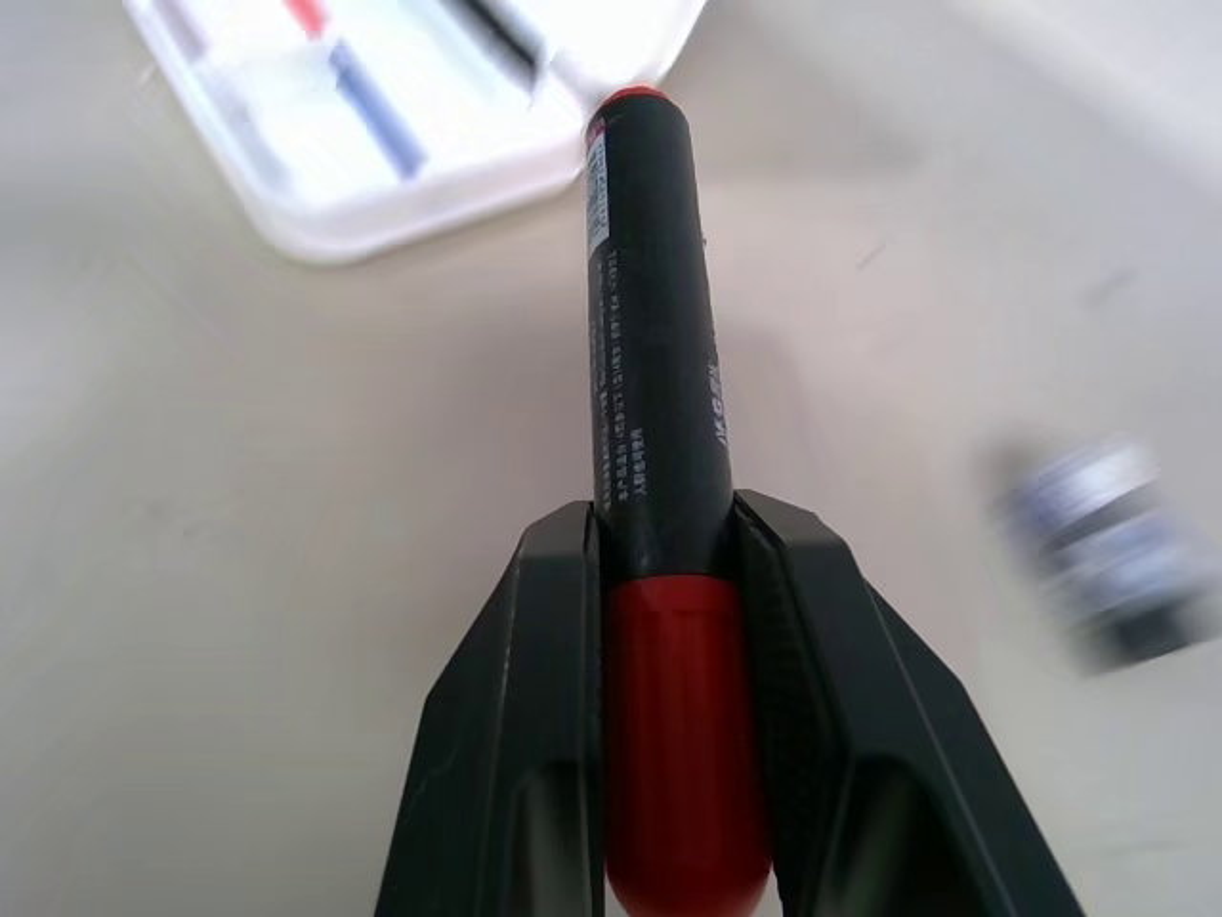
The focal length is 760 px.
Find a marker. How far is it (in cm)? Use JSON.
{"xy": [684, 801], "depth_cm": 6.9}
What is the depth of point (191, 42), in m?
0.180
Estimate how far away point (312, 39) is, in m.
0.187
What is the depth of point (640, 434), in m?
0.091
